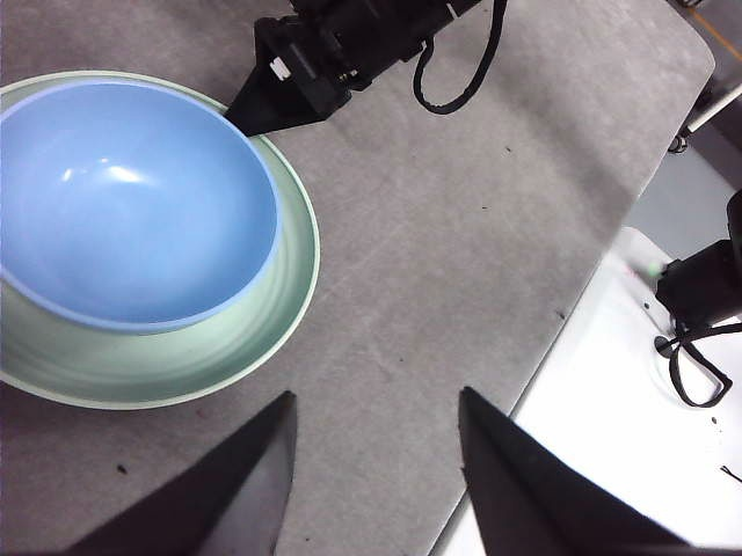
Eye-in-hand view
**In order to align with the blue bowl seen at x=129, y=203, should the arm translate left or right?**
It's left for the blue bowl seen at x=129, y=203.

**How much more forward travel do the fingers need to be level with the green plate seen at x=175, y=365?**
About 131mm.

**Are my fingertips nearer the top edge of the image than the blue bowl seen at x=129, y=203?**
No.

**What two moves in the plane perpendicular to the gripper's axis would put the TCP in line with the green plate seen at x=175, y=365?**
You'd move 105mm left and 64mm down.

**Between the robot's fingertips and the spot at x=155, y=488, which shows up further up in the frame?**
The robot's fingertips are further up in the frame.

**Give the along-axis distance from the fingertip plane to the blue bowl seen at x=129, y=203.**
181mm or so.

